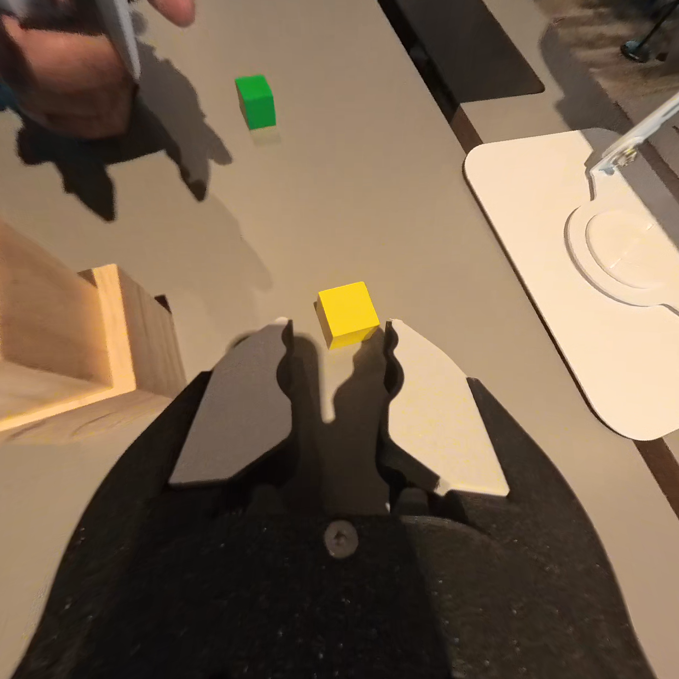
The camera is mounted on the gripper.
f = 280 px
Find the depth of the yellow cube @ (347, 314). Round it. about 14 cm
Range to the surface at (608, 513)? Round it. about 15 cm
The green cube @ (255, 101) and the grey table @ (331, 184): distance? Round it. about 7 cm
Depth estimate for the green cube @ (255, 101), please. Round it. about 19 cm
